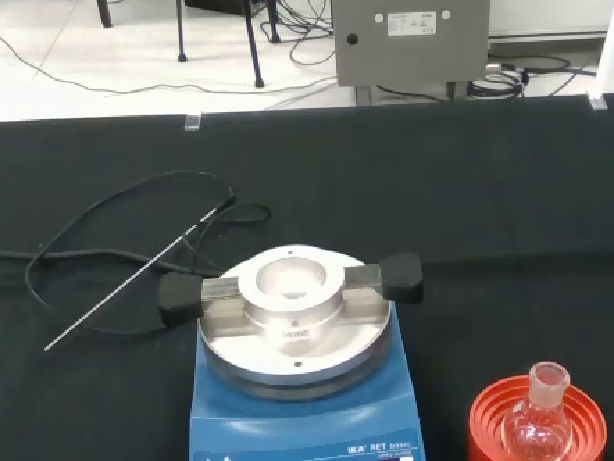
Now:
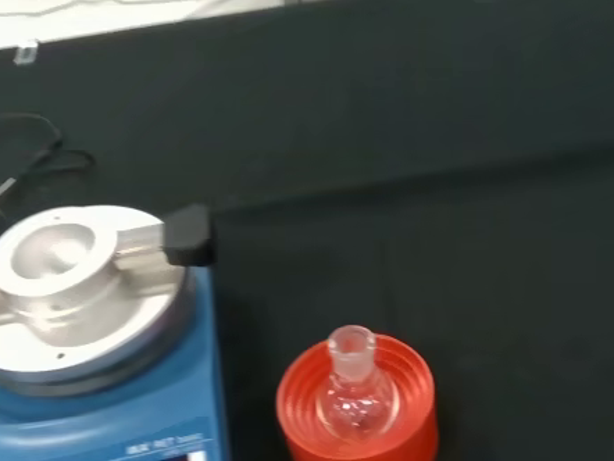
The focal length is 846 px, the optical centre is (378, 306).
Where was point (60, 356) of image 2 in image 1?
[297, 364]
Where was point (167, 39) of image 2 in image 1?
[320, 122]
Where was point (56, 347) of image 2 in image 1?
[292, 357]
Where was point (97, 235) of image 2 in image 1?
[327, 269]
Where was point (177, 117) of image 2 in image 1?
[335, 187]
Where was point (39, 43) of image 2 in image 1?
[203, 115]
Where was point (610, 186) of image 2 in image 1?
out of view
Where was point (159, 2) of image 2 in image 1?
[239, 93]
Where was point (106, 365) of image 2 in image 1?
[331, 377]
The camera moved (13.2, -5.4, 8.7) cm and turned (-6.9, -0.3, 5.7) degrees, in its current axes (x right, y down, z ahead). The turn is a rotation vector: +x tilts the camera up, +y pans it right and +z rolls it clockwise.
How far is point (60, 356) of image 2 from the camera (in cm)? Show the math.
Same point in image 1: (297, 364)
Lens distortion: small
With the camera's turn undone = (297, 364) rotated by (6.9, 0.3, -5.7) degrees = (303, 270)
Shift in x = 303 - 60 = 243 px
Pixels from centre = 303 - 378 = -75 px
Depth = (focal length * move right - pixels from centre * move ahead) / shift = (846 * 13.2 - (-75) * 8.7) / 243 = (11167.2 - (-652.5)) / 243 = 11819.7 / 243 = 48.6 cm
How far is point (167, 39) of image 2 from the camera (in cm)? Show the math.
Same point in image 1: (320, 122)
Lens distortion: small
With the camera's turn undone = (320, 122) rotated by (6.9, 0.3, -5.7) degrees = (299, 19)
Shift in x = 299 - 167 = 132 px
Pixels from centre = 299 - 378 = -79 px
Depth = (focal length * move right - pixels from centre * move ahead) / shift = (846 * 13.2 - (-79) * 8.7) / 132 = (11167.2 - (-687.3)) / 132 = 11854.5 / 132 = 89.8 cm
